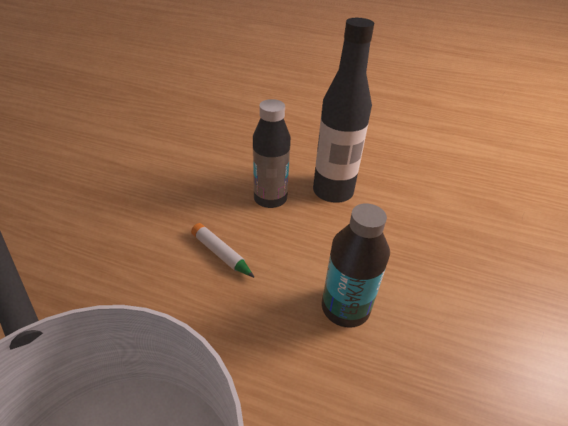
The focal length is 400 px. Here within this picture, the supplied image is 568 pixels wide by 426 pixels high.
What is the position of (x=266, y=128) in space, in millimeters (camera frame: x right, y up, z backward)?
(-21, 101, -471)

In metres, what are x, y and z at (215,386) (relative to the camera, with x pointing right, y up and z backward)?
(-0.052, -0.132, -0.302)

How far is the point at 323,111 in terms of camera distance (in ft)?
1.599

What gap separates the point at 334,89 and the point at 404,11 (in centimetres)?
94.2

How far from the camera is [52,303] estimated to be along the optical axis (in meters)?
0.423

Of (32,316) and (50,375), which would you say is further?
(50,375)

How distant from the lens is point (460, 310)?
0.436 m

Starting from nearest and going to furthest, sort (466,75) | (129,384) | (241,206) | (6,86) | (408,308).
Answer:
(129,384)
(408,308)
(241,206)
(6,86)
(466,75)

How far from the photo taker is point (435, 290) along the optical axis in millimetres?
455

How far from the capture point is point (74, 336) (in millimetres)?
302

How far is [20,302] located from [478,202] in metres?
0.555

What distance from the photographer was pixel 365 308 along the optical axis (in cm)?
39.6

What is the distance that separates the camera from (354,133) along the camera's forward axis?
1.586 ft

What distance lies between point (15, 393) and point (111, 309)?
9.8cm

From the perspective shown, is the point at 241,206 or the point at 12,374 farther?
the point at 241,206

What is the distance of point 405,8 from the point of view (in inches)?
48.78

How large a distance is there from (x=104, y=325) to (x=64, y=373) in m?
0.063
